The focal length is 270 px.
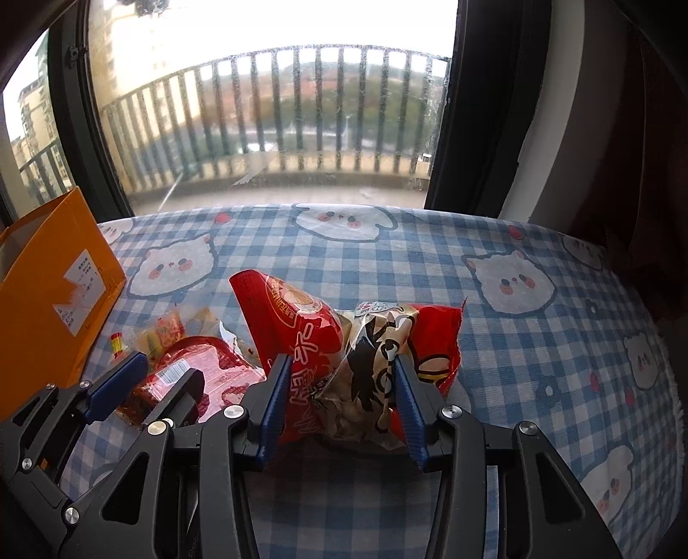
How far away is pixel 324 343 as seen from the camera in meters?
0.12

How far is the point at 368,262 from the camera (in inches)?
8.83

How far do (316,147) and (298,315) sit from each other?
1.309ft

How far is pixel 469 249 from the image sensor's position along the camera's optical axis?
241mm

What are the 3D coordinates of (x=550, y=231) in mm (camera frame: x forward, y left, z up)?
(264, -275, 85)

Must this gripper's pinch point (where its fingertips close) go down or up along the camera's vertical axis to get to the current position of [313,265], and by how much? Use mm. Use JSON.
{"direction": "up", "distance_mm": 61}

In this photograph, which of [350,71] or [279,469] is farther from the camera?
[350,71]

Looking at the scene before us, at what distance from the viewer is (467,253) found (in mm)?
237

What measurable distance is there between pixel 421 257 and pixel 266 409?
19.2cm

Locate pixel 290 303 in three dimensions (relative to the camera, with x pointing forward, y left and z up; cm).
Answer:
(13.3, 2.7, -0.4)

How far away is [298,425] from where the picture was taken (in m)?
0.12

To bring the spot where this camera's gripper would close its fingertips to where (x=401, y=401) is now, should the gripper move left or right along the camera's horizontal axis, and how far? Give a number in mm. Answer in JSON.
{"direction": "right", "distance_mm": 23}

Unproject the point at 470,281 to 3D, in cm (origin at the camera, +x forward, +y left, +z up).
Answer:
(21.3, -11.2, 1.1)

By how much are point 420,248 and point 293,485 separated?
216mm

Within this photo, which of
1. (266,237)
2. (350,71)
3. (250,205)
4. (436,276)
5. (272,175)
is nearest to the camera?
(436,276)

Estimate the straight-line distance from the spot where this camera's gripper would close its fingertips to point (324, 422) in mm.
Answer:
32

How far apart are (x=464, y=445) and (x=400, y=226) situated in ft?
0.75

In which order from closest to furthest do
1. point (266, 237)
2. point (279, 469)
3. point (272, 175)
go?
point (279, 469)
point (266, 237)
point (272, 175)

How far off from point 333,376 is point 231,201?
1.665 ft

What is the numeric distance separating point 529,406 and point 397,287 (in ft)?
0.46

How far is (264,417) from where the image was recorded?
78 mm

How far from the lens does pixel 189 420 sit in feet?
0.31

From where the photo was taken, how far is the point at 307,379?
0.12 meters

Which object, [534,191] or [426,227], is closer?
[426,227]

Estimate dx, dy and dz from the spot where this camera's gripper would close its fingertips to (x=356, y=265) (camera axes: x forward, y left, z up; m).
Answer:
(0.093, -0.010, 0.061)

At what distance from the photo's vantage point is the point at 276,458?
4.97 inches

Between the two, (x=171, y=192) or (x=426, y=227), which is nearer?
(x=426, y=227)
